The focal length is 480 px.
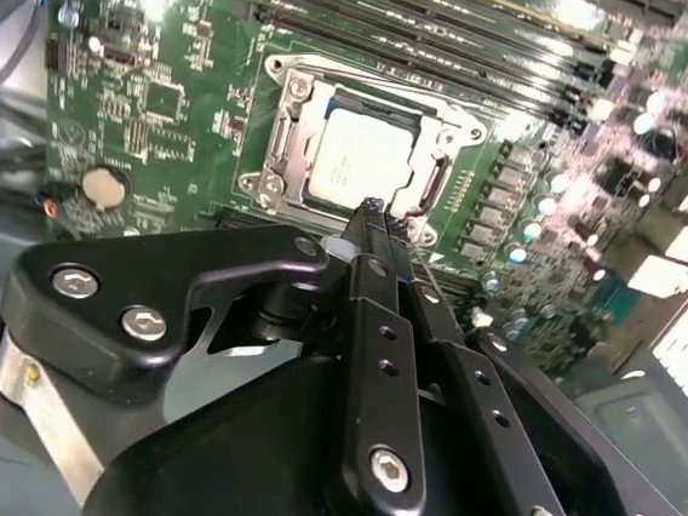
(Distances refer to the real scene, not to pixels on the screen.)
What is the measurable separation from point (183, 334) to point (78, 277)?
1.8 centimetres

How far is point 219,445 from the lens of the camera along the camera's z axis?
62 millimetres

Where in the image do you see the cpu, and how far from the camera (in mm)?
[359,162], 220 mm

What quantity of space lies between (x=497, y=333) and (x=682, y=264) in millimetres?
153

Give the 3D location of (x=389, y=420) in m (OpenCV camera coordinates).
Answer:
(0.007, 0.024, 0.070)

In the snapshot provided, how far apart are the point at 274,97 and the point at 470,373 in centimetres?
16.3

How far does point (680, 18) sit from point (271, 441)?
0.221 meters

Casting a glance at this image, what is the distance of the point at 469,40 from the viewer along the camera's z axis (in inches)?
7.86

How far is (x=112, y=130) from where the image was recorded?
0.222 metres

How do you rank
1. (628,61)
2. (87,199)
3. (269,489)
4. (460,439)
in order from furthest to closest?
(87,199) > (628,61) > (460,439) > (269,489)

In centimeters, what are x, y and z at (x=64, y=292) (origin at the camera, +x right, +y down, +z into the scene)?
(-4.1, 0.5, 6.9)

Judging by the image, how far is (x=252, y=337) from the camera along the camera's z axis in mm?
108

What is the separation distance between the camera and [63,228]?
245 mm

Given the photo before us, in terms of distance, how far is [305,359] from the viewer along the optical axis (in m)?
0.087

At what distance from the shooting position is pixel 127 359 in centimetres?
6.6

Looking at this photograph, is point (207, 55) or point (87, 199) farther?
point (87, 199)

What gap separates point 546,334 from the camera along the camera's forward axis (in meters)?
0.277

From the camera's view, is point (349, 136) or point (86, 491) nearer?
point (86, 491)
